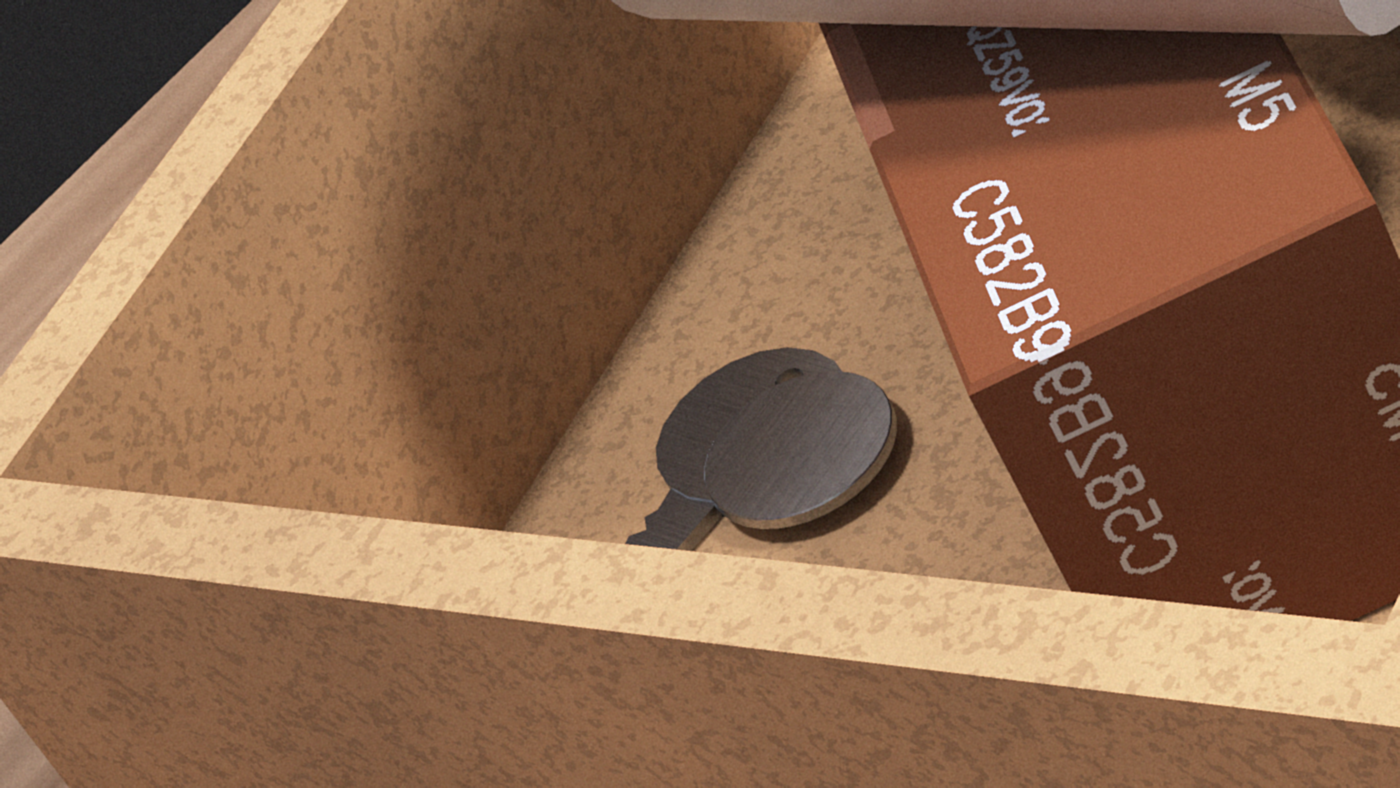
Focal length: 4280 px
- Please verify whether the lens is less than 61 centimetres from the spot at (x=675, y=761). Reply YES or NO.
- YES.
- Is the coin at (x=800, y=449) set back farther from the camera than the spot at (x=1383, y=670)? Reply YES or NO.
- YES.
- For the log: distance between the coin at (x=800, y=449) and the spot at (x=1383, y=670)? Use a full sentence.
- The 3D distance between the coin at (x=800, y=449) and the spot at (x=1383, y=670) comes to 17.0 centimetres.
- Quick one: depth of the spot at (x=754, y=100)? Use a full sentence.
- The spot at (x=754, y=100) is at a depth of 60.4 centimetres.
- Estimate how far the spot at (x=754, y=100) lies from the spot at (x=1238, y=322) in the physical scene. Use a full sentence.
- Going straight from the spot at (x=1238, y=322) to the spot at (x=754, y=100) covers 15.6 centimetres.
